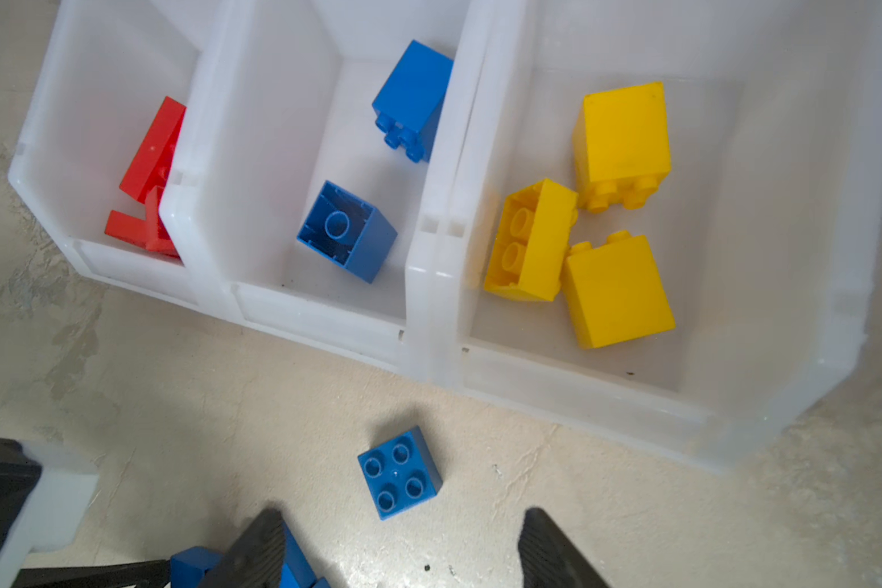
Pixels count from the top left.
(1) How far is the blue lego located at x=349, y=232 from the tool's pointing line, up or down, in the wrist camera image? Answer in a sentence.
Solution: The TCP, moving up or down in the tool frame to center on the blue lego located at x=349, y=232, needs to go 35 millimeters up.
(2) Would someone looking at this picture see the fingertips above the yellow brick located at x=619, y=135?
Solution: No.
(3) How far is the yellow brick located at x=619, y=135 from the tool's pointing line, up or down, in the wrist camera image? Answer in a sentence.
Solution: The TCP, moving up or down in the tool frame to center on the yellow brick located at x=619, y=135, needs to go 78 millimeters up.
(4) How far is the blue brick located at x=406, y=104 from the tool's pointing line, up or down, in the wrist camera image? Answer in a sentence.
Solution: The TCP, moving up or down in the tool frame to center on the blue brick located at x=406, y=104, needs to go 90 millimeters up.
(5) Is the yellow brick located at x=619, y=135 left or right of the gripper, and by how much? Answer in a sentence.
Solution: The lateral shift required before the jaws line up with the yellow brick located at x=619, y=135 is 98 millimeters right.
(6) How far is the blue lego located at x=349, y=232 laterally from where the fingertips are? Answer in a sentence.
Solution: Compared with the fingertips, the blue lego located at x=349, y=232 sits off to the side by 25 millimeters left.
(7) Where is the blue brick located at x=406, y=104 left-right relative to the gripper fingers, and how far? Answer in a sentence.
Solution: The arm's lateral step to align the jaws with the blue brick located at x=406, y=104 is 5 millimeters right.
